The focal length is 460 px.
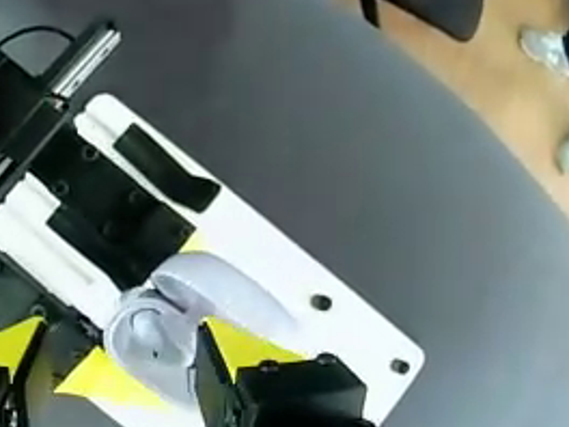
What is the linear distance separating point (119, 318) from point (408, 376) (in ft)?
0.842

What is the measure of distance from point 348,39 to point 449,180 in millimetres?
134

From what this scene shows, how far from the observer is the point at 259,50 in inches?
12.47

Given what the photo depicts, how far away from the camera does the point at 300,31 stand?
329 millimetres

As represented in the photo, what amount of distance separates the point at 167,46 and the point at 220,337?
0.828 ft

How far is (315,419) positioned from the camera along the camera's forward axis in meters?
0.082

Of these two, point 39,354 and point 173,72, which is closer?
point 39,354

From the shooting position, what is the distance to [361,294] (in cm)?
31.6

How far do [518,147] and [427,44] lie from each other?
439 mm

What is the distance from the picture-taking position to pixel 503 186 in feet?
1.201

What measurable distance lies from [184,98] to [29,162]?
0.192 meters

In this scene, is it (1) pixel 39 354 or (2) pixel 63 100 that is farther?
(2) pixel 63 100

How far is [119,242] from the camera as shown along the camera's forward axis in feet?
0.418

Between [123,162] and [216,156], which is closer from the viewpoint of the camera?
[123,162]

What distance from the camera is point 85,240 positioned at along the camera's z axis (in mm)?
128

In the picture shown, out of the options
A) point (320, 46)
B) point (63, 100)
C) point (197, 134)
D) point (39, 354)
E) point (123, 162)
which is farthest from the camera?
point (320, 46)

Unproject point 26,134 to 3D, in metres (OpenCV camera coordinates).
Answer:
(-0.072, -0.022, 0.113)

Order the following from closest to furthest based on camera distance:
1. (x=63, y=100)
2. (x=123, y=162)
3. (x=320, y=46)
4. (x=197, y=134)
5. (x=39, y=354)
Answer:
(x=39, y=354) → (x=63, y=100) → (x=123, y=162) → (x=197, y=134) → (x=320, y=46)

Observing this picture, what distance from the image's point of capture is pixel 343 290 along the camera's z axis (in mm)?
306

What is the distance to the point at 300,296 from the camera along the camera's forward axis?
11.71 inches

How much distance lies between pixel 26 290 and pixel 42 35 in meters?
0.235

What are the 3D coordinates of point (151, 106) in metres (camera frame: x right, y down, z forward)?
(-0.087, -0.072, 0.290)

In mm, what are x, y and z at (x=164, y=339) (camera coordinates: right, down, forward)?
(-32, 36, 123)
